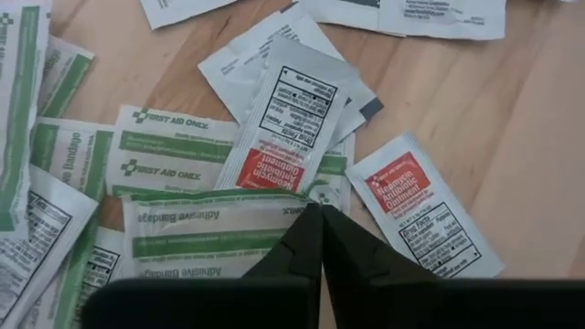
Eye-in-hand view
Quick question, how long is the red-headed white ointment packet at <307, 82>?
57 mm
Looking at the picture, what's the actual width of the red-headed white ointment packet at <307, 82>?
31 mm
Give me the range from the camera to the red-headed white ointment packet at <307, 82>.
114 mm
